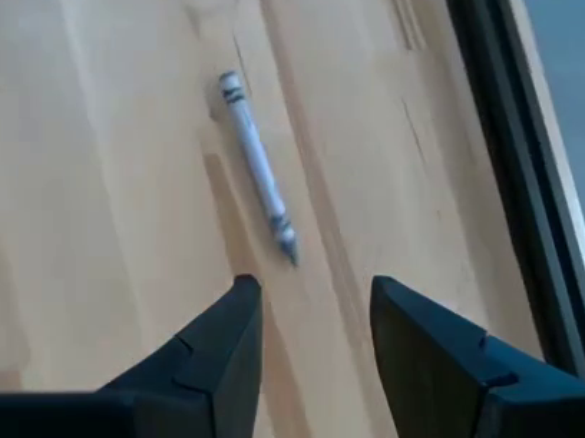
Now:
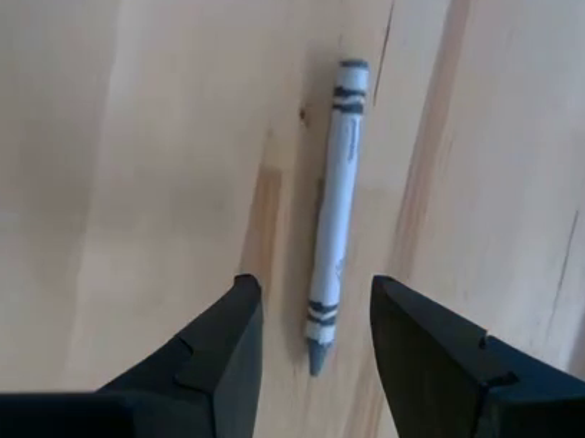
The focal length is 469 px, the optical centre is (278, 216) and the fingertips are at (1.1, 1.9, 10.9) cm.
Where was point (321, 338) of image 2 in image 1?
[286, 237]
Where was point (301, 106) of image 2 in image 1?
[210, 112]
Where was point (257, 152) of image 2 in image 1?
[197, 148]
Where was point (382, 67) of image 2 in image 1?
[244, 69]
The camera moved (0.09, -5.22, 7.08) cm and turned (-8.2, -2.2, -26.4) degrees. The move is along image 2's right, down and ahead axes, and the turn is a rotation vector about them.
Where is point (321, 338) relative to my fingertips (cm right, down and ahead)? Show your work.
Same point in image 1: (286, 237)
Lens distortion: small
Corrected for the turn = (286, 237) rotated by (8.2, 2.2, 26.4) degrees = (309, 178)
Parallax in y = 178 - 338 = -160 px
Pixels from centre = 178 - 216 = -38 px
Depth = (focal length × move down - pixels from centre × move ahead) / parallax = (469 × (-5.22) - (-38) × 7.08) / (-160) = (-2448.18 - (-269.04)) / (-160) = -2179.14 / (-160) = 13.6 cm
Right of the camera = (x - centre x) × depth / focal length = (321 - 278) × 13.6 / 469 = 1.2 cm
Down from the camera = (y - centre y) × depth / focal length = (338 - 216) × 13.6 / 469 = 3.5 cm
Offset = (right, down, depth) - fingertips = (1.2, 3.5, 13.6) - (1.1, 1.9, 10.9) = (0.1, 1.6, 2.7) cm
Would closing now pinch that exact spot? no
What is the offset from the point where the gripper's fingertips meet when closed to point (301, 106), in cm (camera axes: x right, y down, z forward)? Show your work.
Same point in image 1: (210, 112)
Lens distortion: small
Corrected for the turn = (210, 112) rotated by (8.2, 2.2, 26.4) degrees = (296, 25)
Parallax in y = 25 - 106 = -81 px
Pixels from centre = 25 - 216 = -191 px
Depth = (focal length × move down - pixels from centre × move ahead) / parallax = (469 × (-5.22) - (-191) × 7.08) / (-81) = (-2448.18 - (-1352.28)) / (-81) = -1095.9 / (-81) = 13.5 cm
Right of the camera = (x - centre x) × depth / focal length = (301 - 278) × 13.5 / 469 = 0.7 cm
Down from the camera = (y - centre y) × depth / focal length = (106 - 216) × 13.5 / 469 = -3.2 cm
Offset = (right, down, depth) - fingertips = (0.7, -3.2, 13.5) - (1.1, 1.9, 10.9) = (-0.4, -5.1, 2.6) cm
Would closing now pinch that exact spot? no
